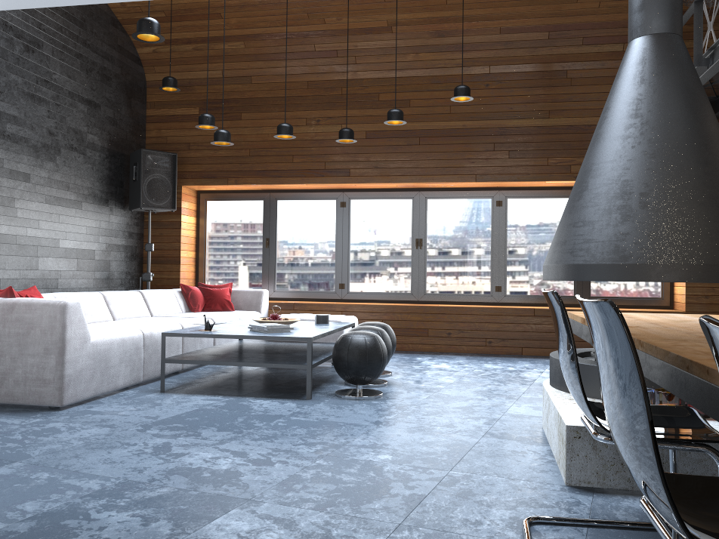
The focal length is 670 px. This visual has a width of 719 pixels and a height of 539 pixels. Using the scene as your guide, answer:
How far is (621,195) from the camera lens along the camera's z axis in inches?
135

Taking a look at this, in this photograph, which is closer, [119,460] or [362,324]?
[119,460]

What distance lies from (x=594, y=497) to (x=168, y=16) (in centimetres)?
699

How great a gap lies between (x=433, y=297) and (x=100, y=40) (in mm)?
4816

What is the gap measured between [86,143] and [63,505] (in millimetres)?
5521

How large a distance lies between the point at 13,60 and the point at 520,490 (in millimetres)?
5750

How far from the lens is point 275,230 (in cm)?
857

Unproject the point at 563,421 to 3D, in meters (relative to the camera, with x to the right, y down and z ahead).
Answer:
(0.88, 0.65, 2.88)

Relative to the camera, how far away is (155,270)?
8.36 meters

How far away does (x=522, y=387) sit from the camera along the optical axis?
5.29m

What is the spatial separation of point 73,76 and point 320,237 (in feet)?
10.9

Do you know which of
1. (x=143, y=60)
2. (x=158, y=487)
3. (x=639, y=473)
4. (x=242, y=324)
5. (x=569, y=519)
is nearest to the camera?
(x=639, y=473)

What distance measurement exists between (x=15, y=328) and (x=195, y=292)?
10.8 feet

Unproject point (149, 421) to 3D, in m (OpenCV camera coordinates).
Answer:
(-1.21, 0.88, 3.86)

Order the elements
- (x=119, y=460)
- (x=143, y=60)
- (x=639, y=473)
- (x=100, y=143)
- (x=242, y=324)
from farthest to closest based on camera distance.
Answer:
(x=143, y=60) → (x=100, y=143) → (x=242, y=324) → (x=119, y=460) → (x=639, y=473)

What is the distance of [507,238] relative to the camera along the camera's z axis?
804cm

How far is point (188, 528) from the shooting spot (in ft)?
7.40

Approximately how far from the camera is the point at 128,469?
292cm

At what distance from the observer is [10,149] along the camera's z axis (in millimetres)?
6000

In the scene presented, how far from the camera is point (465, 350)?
7.66m

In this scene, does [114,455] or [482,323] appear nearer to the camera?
[114,455]

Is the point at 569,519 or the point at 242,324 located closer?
the point at 569,519

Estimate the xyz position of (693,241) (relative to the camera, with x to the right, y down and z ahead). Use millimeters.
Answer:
(1600, -132, 3220)
